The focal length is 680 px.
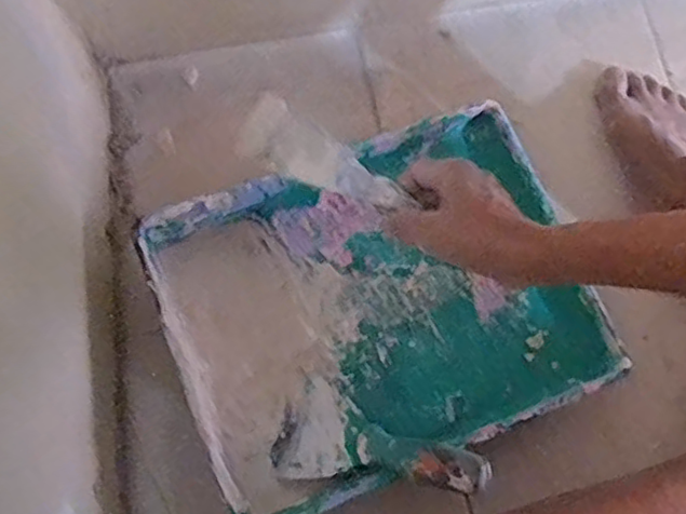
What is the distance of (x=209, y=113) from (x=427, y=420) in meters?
0.36

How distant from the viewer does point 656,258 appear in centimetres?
38.0

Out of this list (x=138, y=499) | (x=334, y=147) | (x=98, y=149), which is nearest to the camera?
(x=334, y=147)

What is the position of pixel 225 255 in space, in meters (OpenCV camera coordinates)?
(-0.108, -0.001, 0.623)

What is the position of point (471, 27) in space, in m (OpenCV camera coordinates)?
(0.130, -0.233, 0.690)

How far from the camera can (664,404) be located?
610 mm

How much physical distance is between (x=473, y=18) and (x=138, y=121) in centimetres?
35.2

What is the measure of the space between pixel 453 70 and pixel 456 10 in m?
0.06

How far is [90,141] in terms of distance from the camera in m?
0.62

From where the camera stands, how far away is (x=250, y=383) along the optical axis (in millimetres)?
598

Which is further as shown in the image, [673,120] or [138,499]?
[673,120]

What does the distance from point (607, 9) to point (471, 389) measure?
0.41m

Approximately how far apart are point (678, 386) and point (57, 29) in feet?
2.04

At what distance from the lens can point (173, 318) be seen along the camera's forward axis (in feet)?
1.82

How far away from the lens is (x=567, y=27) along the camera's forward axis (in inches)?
27.11

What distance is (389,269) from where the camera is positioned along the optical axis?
620 millimetres

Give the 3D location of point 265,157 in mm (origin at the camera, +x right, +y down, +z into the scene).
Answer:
(-58, -75, 509)

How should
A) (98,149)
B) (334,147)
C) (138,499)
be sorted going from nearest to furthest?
(334,147)
(138,499)
(98,149)

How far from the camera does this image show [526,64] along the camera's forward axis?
683 millimetres

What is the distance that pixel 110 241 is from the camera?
2.100 ft

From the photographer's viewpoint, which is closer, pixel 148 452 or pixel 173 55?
pixel 148 452

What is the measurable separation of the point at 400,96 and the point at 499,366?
282 mm

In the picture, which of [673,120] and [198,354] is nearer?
[198,354]
